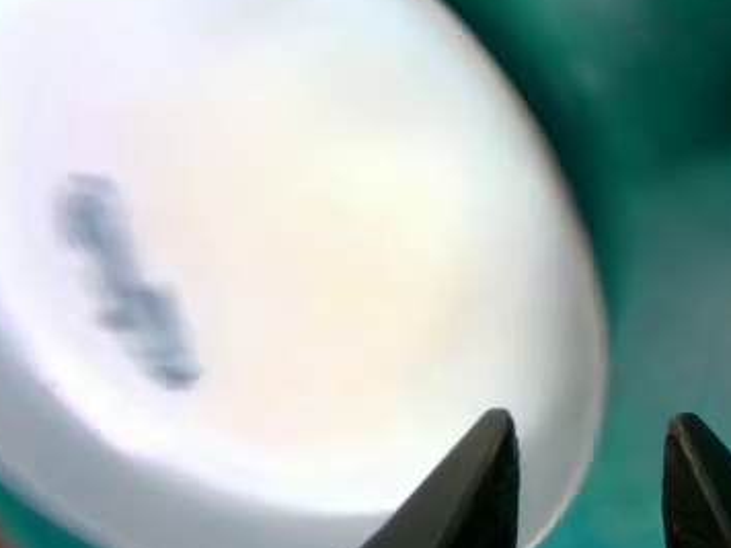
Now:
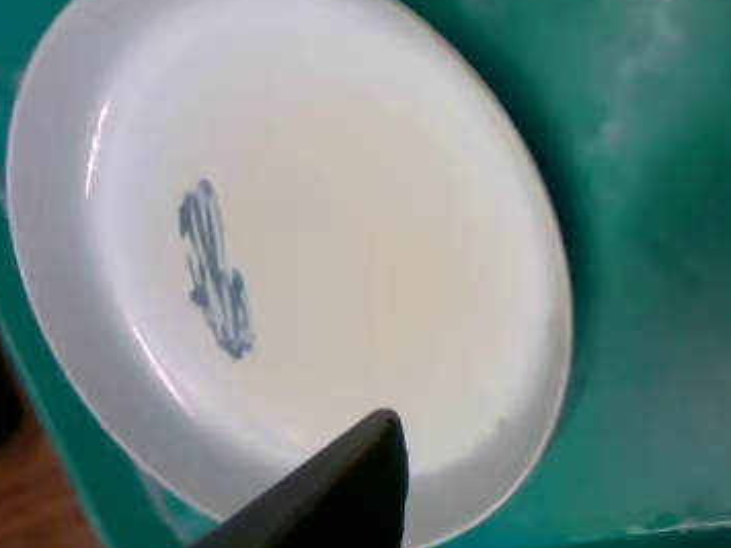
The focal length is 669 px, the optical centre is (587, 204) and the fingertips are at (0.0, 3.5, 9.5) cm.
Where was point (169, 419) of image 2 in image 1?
[113, 469]
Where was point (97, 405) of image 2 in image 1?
[22, 464]
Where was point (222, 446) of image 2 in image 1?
[188, 494]
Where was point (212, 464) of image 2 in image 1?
[178, 514]
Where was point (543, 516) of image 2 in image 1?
[578, 540]
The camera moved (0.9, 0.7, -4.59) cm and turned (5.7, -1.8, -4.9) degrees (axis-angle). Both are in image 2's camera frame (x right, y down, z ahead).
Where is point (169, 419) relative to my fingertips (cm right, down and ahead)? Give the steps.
Same point in image 1: (113, 469)
Lens distortion: small
Corrected for the turn = (113, 469) rotated by (-5.7, 1.8, 4.9) degrees = (101, 500)
Disparity in y = 500 - 419 = 81 px
Pixels from centre = 500 - 204 = 296 px
Depth = (focal length × move down - pixels from centre × move ahead) / disparity = (669 × 0.7 - 296 × (-4.59)) / 81 = (468.3 - (-1358.64)) / 81 = 1826.94 / 81 = 22.6 cm
Right of the camera ≈ -14.3 cm
Down from the camera ≈ 7.4 cm
Offset = (right, down, depth) - fingertips = (-14.3, 7.4, 22.6) - (0.0, 3.5, 9.5) = (-14.3, 3.9, 13.1) cm
Between the fingers? no
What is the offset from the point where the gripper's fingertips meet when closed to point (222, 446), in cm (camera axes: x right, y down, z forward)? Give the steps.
Same point in image 1: (188, 494)
Lens distortion: small
Corrected for the turn = (188, 494) rotated by (-5.7, 1.8, 4.9) degrees = (172, 534)
Disparity in y = 534 - 446 = 88 px
Pixels from centre = 534 - 204 = 330 px
Depth = (focal length × move down - pixels from centre × move ahead) / disparity = (669 × 0.7 - 330 × (-4.59)) / 88 = (468.3 - (-1514.7)) / 88 = 1983 / 88 = 22.5 cm
Right of the camera = (x - centre x) × depth / focal length = (222 - 587) × 22.5 / 669 = -12.3 cm
Down from the camera = (y - centre y) × depth / focal length = (446 - 204) × 22.5 / 669 = 8.1 cm
Offset = (right, down, depth) - fingertips = (-12.3, 8.1, 22.5) - (0.0, 3.5, 9.5) = (-12.3, 4.6, 13.0) cm
Between the fingers? no
